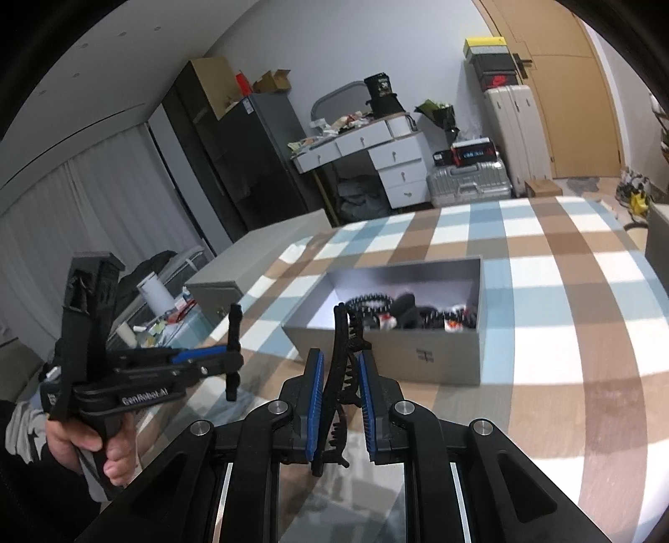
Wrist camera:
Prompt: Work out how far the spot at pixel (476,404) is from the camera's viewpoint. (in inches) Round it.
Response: The spot at pixel (476,404) sits about 7 in away.

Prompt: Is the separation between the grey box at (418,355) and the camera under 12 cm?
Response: nope

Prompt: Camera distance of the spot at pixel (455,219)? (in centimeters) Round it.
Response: Its depth is about 44 cm.

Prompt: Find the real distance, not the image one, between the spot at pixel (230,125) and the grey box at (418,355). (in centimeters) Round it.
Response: My estimate is 243 cm.

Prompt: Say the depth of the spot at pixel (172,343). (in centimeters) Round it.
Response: Somewhere near 78 cm.

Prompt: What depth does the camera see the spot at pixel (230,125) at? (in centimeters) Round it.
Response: Around 178 cm.

